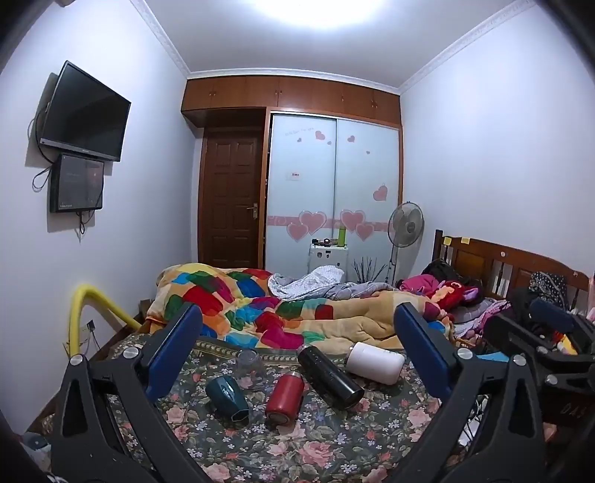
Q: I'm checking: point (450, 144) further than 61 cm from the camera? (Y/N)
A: Y.
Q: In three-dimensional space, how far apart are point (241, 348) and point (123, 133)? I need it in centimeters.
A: Somewhere around 149.8 cm.
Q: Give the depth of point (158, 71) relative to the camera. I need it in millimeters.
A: About 1318 mm.
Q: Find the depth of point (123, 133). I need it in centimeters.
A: It's roughly 106.5 cm from the lens.
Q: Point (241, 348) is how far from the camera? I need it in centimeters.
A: 69.2 cm or so.
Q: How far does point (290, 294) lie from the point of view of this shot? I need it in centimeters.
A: 115.9 cm.
